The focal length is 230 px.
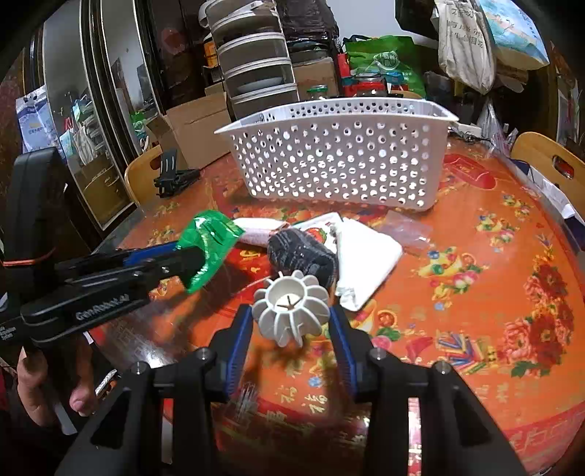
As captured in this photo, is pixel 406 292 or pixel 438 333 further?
pixel 406 292

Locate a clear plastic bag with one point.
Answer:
[406,228]

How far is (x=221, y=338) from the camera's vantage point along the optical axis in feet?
0.290

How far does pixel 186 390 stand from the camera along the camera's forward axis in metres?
0.054

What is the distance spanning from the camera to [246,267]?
0.242 m

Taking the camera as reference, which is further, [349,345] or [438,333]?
[438,333]

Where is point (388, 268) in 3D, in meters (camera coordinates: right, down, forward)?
(0.082, 0.014, 0.174)

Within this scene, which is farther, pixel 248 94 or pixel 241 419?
pixel 248 94

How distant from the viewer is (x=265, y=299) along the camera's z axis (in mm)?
115

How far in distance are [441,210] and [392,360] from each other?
0.847ft

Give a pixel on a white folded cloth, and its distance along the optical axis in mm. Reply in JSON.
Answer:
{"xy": [365, 260], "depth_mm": 178}

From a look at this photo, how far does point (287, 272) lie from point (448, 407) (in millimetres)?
153

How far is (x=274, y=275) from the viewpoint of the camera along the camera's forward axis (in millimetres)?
225

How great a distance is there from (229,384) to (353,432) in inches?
4.07

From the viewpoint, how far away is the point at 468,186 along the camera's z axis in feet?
0.896

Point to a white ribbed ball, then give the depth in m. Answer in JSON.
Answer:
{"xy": [290, 311], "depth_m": 0.111}

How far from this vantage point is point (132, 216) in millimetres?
468

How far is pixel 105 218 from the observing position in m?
0.830

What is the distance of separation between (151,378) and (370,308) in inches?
6.47

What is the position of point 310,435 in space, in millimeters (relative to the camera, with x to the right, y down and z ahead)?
(14, 121, 111)
